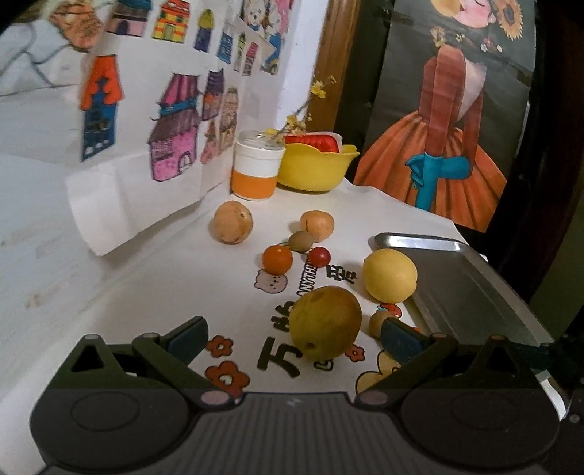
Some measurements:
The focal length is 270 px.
Prompt: What's the extra depth of the surface at [127, 278] beyond the large brownish-yellow pear at pixel [326, 323]? Report lengths in m.
Response: Approximately 0.045 m.

Prompt: Please report the distance between the lens and the surface at [336, 105]. Report lengths in m.
Response: It's about 0.599 m away.

Prompt: Depth estimate for the surface at [500, 102], please. Report lengths in m.
Response: The camera is 0.650 m from the surface at [500, 102].

